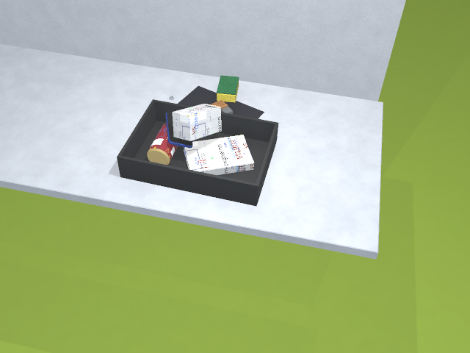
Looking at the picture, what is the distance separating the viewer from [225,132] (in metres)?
1.53

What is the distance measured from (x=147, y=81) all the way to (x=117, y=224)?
3.240ft

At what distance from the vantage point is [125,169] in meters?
1.37

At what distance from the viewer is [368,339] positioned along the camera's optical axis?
6.911ft

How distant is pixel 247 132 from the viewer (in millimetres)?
1510

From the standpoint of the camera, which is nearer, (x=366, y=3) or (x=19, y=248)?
(x=366, y=3)

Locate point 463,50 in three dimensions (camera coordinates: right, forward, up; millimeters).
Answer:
(1635, 3702, 903)

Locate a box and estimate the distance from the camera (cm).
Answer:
(197, 121), 136.2 cm

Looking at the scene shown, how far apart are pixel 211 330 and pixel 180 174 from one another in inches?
39.72

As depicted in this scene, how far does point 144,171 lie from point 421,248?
159.3cm

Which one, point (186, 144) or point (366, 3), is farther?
point (366, 3)

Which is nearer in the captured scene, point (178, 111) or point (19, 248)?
point (178, 111)

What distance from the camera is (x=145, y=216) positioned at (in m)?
2.53

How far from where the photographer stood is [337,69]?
6.135 feet

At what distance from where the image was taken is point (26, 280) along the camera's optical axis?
2.26 m

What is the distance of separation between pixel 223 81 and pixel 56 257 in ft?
4.05

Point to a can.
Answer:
(161, 148)

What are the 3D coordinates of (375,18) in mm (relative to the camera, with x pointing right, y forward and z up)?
(465, 1707, 521)

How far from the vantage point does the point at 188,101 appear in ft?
5.41
